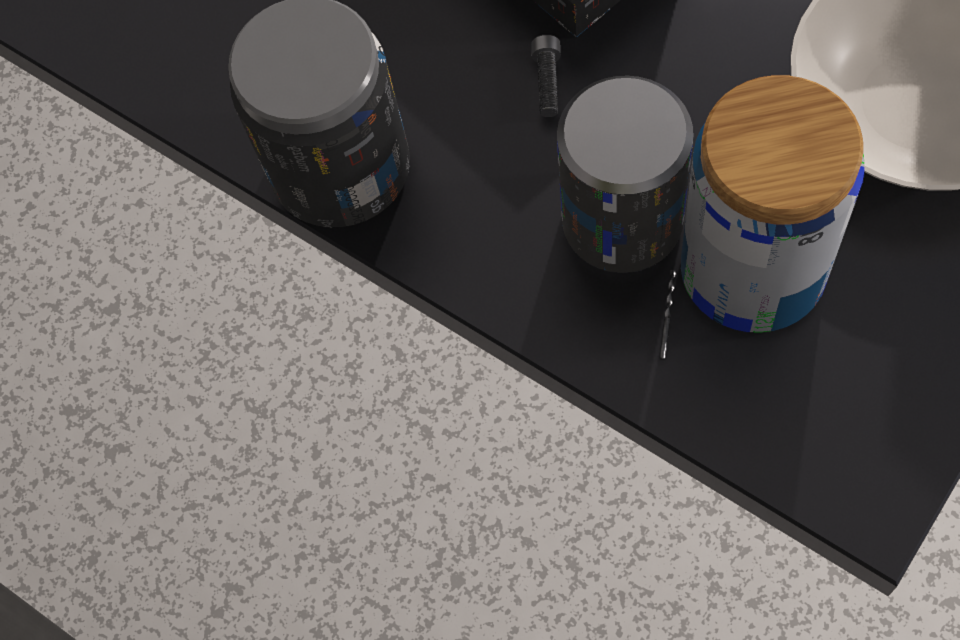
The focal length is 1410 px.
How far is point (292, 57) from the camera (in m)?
0.781
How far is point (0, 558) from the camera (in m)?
1.593
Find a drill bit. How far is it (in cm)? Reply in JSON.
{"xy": [667, 318], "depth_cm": 83.6}
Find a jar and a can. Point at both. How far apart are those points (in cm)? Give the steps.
Jar: at (769, 201), depth ≈ 69.4 cm
Can: at (624, 172), depth ≈ 75.6 cm
Offset across the image ≈ 6.8 cm
Depth offset = 75.6 - 69.4 = 6.2 cm
Distance = sqrt(offset across the image^2 + depth offset^2) = sqrt(6.8^2 + 6.2^2) = 9.2 cm
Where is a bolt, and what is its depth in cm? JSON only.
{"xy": [547, 72], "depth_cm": 89.5}
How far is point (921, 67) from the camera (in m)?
0.887
